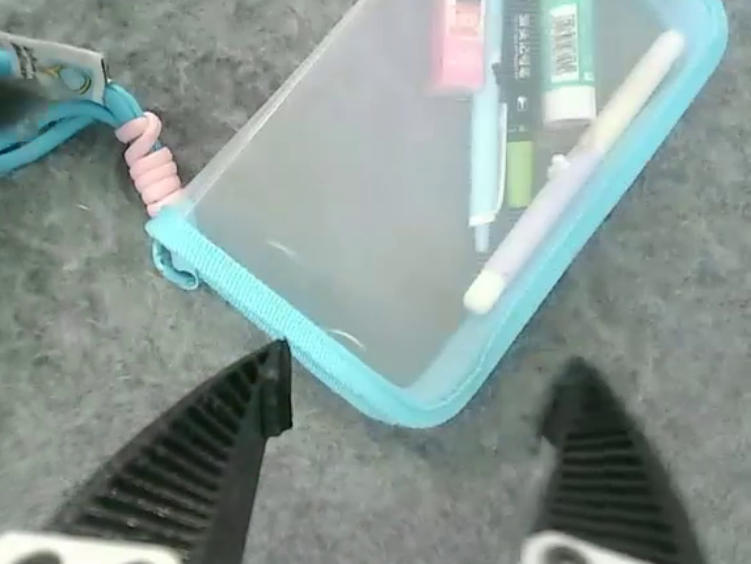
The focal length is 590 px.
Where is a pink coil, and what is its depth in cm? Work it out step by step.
Location: (150, 164)
Edge pixels: (135, 120), (165, 204)
Span in the image = √((165 − 135)² + (204 − 120)²) = 89 px
Actual span ≈ 3.0 cm
Distance = focal length × actual span / span in the image = 590 × 3.0 / 89 = 19.9 cm
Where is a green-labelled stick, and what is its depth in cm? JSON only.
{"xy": [568, 38], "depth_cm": 24.0}
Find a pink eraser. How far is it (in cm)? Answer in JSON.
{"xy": [463, 20], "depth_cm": 23.5}
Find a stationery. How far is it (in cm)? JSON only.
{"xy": [528, 71], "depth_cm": 23.8}
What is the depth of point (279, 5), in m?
0.228
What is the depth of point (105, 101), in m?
0.205
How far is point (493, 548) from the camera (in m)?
0.236
